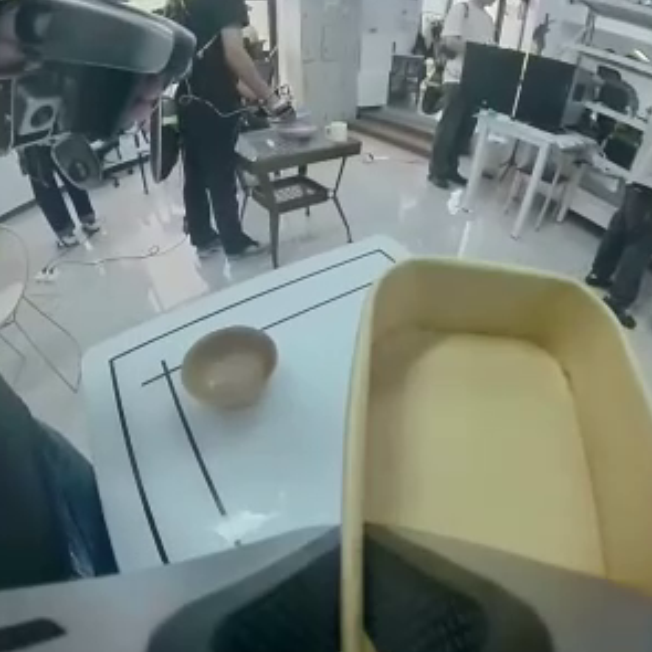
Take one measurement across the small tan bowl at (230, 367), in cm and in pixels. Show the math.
True span ≈ 10.5 cm
Opposite edges: (190, 347), (265, 384)
Span in pixels = sqrt((265 - 190)^2 + (384 - 347)^2) = 84 px
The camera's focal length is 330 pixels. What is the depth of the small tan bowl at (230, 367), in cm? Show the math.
Depth = focal length * true span / span in pixels = 330 * 10.5 / 84 = 41.2 cm
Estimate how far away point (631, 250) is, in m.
1.48
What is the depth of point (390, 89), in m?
4.24
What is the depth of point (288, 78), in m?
3.50
